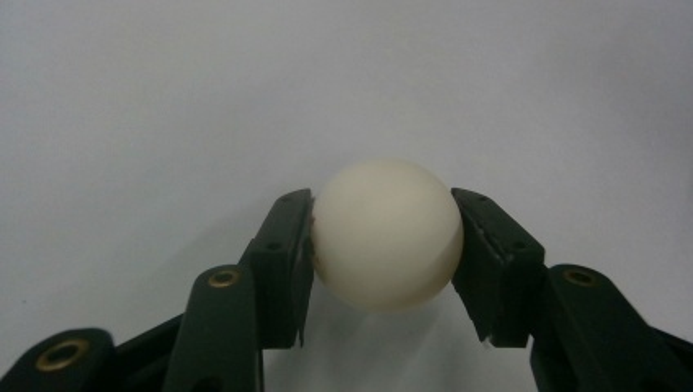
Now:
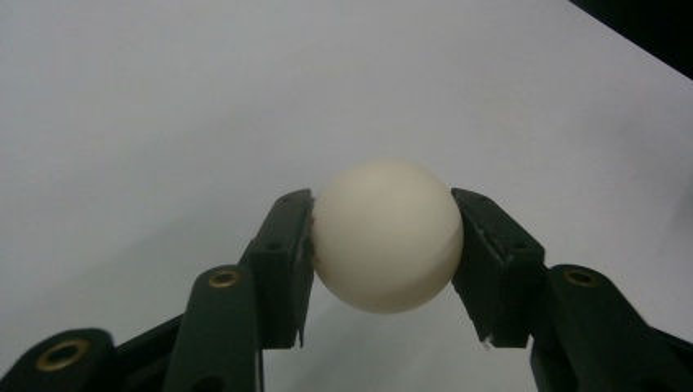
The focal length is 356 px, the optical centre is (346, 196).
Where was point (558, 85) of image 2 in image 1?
[509, 20]
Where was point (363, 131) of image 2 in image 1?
[205, 137]
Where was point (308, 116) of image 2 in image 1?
[109, 130]
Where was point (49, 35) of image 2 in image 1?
out of view
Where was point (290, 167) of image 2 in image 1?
[64, 224]
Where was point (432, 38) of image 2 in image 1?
out of view
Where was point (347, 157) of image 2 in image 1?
[172, 187]
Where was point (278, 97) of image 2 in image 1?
[61, 106]
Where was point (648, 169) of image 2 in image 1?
[646, 117]
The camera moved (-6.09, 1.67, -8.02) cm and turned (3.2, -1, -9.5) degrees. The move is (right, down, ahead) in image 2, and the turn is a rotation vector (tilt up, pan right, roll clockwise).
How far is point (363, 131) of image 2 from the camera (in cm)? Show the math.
Same point in image 1: (205, 137)
Lens distortion: small
Corrected for the turn = (205, 137) rotated by (-3.2, 1, 9.5) degrees = (223, 136)
Disparity in x = 223 − 363 = -140 px
Pixels from centre = 223 − 346 = -123 px
Depth = (focal length × move right − pixels from centre × move ahead) ÷ disparity = (356 × (-6.09) − (-123) × (-8.02)) ÷ (-140) = (-2168.04 − 986.46) ÷ (-140) = -3154.5 ÷ (-140) = 22.5 cm
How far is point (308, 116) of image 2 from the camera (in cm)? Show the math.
Same point in image 1: (109, 130)
Lens distortion: small
Corrected for the turn = (109, 130) rotated by (-3.2, 1, 9.5) degrees = (133, 114)
Disparity in x = 133 − 308 = -175 px
Pixels from centre = 133 − 346 = -213 px
Depth = (focal length × move right − pixels from centre × move ahead) ÷ disparity = (356 × (-6.09) − (-213) × (-8.02)) ÷ (-175) = (-2168.04 − 1708.26) ÷ (-175) = -3876.3 ÷ (-175) = 22.2 cm
